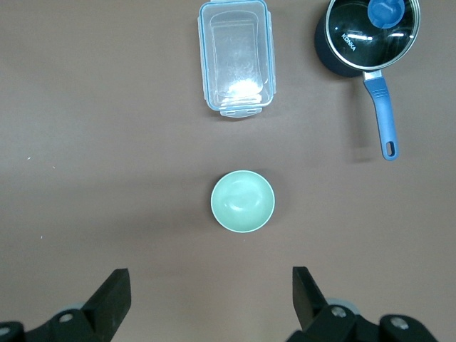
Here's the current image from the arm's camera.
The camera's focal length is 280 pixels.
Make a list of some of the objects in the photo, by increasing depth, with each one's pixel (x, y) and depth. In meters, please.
1. glass pot lid: [365, 35], 0.525 m
2. clear plastic food container: [238, 63], 0.557 m
3. mint green bowl: [242, 201], 0.625 m

